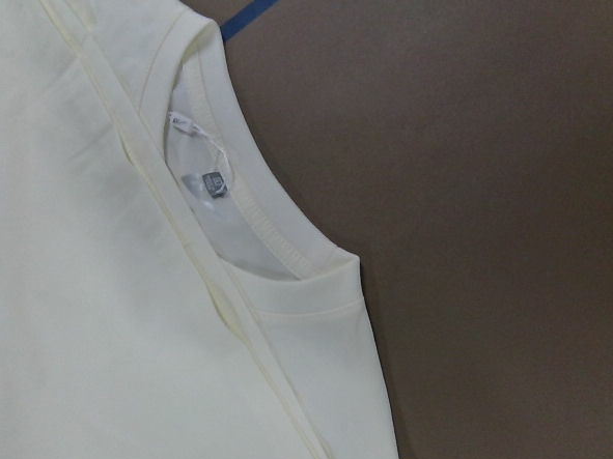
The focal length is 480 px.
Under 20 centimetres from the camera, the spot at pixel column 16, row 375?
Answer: No.
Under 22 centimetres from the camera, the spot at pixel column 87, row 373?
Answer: No.
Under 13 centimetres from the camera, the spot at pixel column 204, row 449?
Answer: No.
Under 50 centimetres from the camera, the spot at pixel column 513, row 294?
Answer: Yes.
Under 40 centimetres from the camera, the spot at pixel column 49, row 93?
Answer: Yes.
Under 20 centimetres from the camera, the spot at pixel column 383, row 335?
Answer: No.
